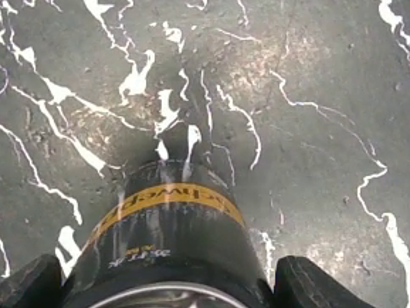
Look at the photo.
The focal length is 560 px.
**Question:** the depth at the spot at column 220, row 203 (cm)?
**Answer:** 16.0

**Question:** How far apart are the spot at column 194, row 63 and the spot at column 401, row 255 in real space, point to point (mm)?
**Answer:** 131

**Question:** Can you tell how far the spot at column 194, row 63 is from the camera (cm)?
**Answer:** 25.0

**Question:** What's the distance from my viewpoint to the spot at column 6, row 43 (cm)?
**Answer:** 24.6

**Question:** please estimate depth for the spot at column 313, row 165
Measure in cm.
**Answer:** 25.6

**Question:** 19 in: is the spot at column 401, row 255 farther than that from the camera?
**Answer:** nope

